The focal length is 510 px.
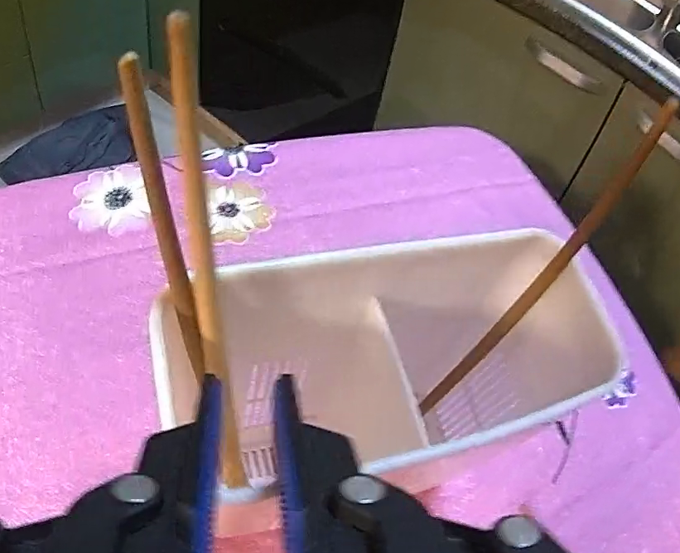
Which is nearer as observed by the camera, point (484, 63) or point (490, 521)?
point (490, 521)

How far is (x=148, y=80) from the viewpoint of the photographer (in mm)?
1572

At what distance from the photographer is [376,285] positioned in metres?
0.166

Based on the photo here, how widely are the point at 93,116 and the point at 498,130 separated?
49.80 inches

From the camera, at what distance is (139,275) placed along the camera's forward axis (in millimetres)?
316

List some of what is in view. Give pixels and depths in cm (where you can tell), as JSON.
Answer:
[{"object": "white divided caddy", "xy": [524, 254], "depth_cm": 18.4}, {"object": "standing chopstick", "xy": [197, 238]}]

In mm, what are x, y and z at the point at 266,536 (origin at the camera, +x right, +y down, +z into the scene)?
(-33, 134, 237)

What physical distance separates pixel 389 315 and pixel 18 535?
0.136m

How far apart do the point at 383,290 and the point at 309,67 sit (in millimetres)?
1011

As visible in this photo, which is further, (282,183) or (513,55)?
(513,55)

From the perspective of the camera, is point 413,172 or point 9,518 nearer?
point 9,518

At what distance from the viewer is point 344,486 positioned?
3.22 inches

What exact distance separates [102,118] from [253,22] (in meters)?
0.677

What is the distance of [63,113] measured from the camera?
138.5cm

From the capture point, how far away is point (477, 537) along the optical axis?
73 millimetres

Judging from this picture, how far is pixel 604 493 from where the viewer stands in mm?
287

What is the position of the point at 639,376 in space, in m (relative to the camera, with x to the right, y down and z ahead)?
(0.241, 0.078, 0.349)

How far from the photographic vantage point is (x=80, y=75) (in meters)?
1.340
